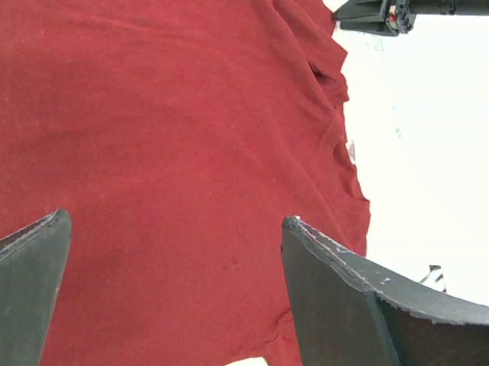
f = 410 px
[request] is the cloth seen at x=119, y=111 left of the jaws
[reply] yes
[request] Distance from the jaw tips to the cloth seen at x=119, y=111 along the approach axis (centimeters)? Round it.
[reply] Estimated 21 centimeters.
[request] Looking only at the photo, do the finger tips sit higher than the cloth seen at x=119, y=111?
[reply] No.
